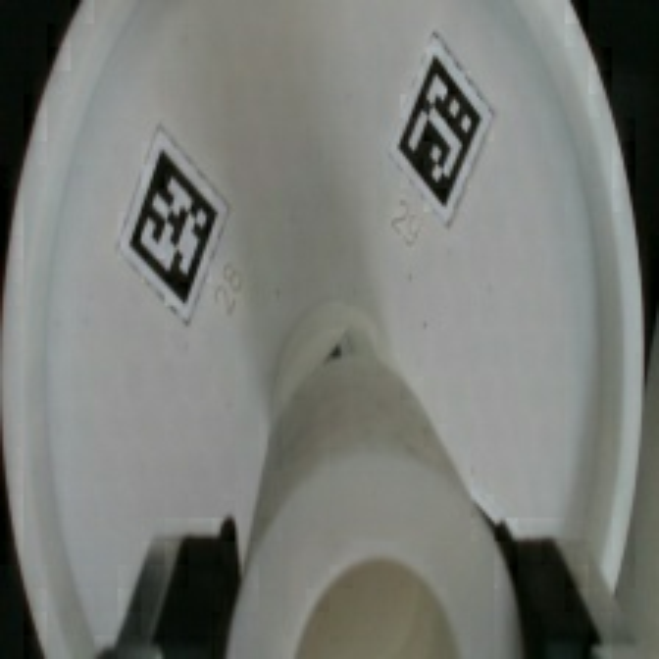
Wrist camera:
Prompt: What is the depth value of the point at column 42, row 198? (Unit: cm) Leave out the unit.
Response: 14.4

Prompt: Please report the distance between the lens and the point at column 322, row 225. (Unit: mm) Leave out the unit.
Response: 152

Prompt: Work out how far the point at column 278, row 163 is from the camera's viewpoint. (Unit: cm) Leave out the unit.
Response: 14.8

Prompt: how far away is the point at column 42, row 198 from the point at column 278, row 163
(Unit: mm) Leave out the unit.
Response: 73

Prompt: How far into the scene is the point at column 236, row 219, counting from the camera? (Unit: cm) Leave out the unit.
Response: 15.0

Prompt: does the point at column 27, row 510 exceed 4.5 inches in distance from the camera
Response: Yes.

